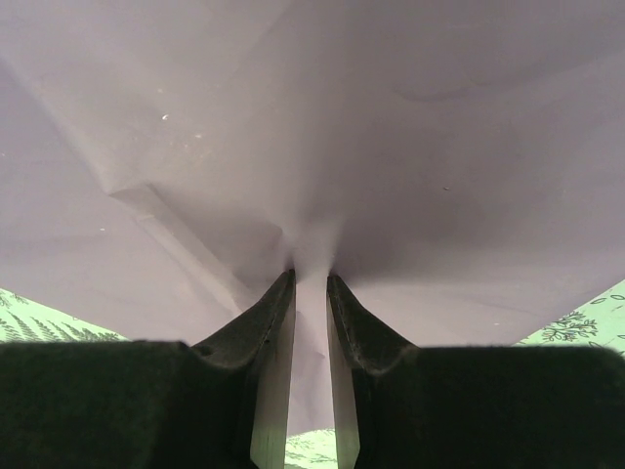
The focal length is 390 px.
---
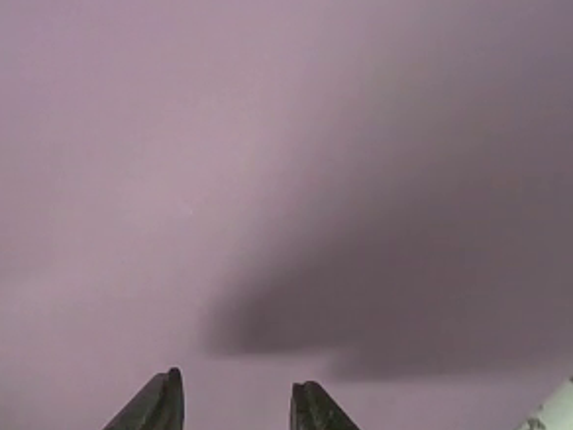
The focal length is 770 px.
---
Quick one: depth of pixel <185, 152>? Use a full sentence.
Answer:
Along the camera's viewing axis, pixel <185, 152> is 17.9 centimeters out.
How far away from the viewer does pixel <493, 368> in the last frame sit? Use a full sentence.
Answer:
Along the camera's viewing axis, pixel <493, 368> in the last frame is 17.9 centimeters out.
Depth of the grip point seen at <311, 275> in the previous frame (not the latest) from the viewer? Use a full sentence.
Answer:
The depth of the grip point seen at <311, 275> in the previous frame (not the latest) is 14.9 centimeters.
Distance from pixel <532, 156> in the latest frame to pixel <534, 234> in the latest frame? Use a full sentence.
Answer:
The distance of pixel <534, 234> in the latest frame from pixel <532, 156> in the latest frame is about 1.7 centimeters.
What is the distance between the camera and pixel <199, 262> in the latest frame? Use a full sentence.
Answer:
The distance between the camera and pixel <199, 262> in the latest frame comes out to 18.3 centimeters.
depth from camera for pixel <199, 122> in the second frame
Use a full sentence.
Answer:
The estimated depth of pixel <199, 122> in the second frame from the camera is 17.7 centimeters.
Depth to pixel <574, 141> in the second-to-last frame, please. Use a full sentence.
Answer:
The depth of pixel <574, 141> in the second-to-last frame is 8.9 centimeters.
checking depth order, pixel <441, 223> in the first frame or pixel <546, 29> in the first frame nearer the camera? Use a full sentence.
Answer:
Measured from the camera, the closer of pixel <441, 223> in the first frame and pixel <546, 29> in the first frame is pixel <546, 29> in the first frame.
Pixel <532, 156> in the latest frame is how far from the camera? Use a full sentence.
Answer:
From where the picture was taken, pixel <532, 156> in the latest frame is about 16.3 centimeters away.
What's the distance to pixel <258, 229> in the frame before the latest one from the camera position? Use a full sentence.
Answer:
Pixel <258, 229> in the frame before the latest one lies at roughly 13.8 centimeters from the camera.
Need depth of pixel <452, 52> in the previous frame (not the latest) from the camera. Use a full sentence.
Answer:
Pixel <452, 52> in the previous frame (not the latest) lies at roughly 8.3 centimeters from the camera.
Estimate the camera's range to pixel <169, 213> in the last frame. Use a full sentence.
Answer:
The camera sees pixel <169, 213> in the last frame at a depth of 18.2 centimeters.
